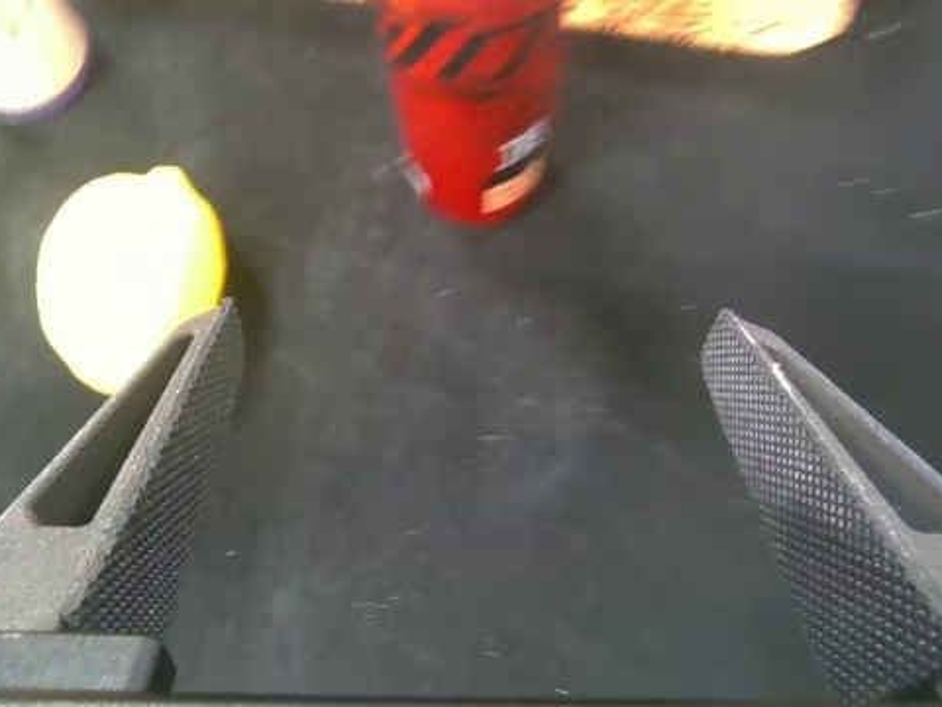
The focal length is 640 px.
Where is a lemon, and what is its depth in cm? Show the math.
Location: (130, 258)
Edges: (45, 335), (203, 199)
Apparent size = √((203 - 45)² + (335 - 199)²) = 208 px
Actual size ≈ 7.7 cm
Depth = focal length · actual size / apparent size = 640 · 7.7 / 208 = 23.7 cm
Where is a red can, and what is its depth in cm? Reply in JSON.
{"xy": [475, 50], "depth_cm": 17.4}
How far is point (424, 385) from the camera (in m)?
0.26
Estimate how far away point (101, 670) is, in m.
0.06
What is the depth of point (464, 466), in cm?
25.3
